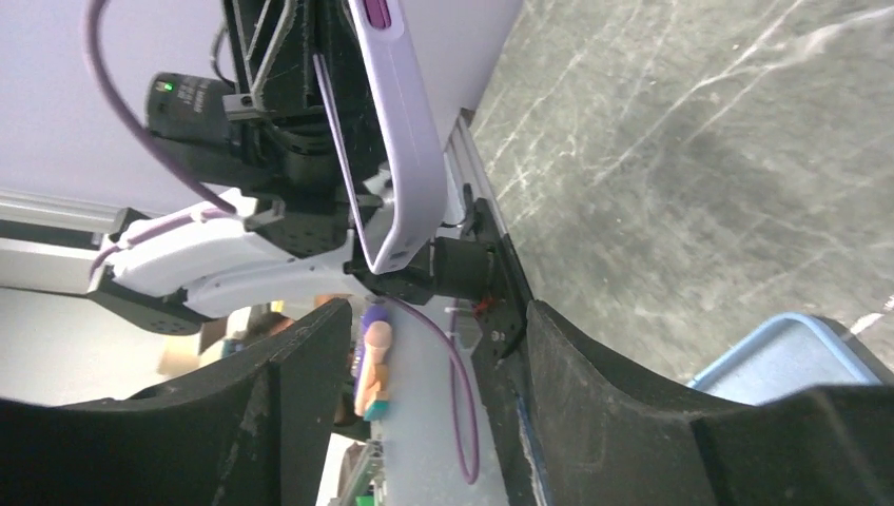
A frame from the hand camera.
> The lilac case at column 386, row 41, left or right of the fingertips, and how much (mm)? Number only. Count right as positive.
-9
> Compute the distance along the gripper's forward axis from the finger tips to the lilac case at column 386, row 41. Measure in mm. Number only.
15
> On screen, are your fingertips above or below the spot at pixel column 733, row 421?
above
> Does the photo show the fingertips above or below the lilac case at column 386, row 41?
below
